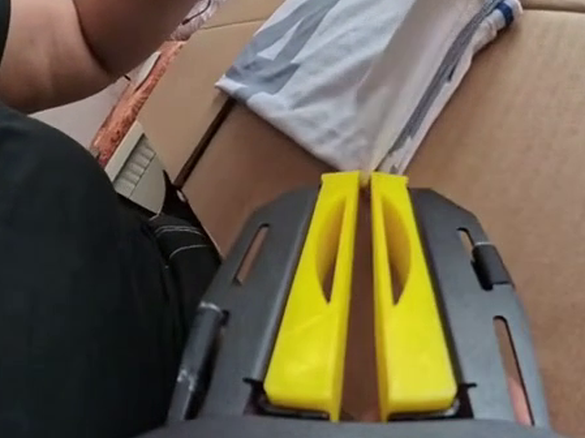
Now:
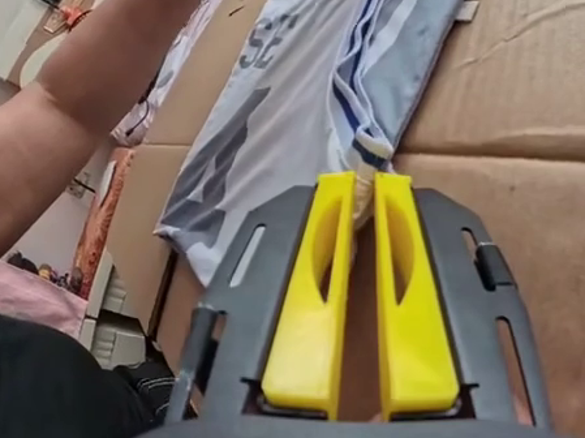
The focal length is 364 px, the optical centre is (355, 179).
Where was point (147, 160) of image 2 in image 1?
[203, 43]
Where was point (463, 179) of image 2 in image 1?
[581, 26]
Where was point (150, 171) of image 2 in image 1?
[205, 51]
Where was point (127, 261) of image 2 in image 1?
[161, 128]
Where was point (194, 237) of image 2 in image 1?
[258, 88]
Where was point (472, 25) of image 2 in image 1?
out of view
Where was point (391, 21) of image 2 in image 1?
out of view
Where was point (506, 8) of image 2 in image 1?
out of view
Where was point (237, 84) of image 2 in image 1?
out of view
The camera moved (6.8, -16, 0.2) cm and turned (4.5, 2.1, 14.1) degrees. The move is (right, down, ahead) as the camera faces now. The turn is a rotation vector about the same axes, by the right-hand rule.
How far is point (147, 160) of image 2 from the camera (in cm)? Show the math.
In image 1: (203, 43)
Lens distortion: too large to triangulate
Estimated depth ≈ 106.3 cm
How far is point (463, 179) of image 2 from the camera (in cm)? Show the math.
In image 1: (581, 26)
Lens distortion: too large to triangulate
Estimated depth ≈ 29.4 cm
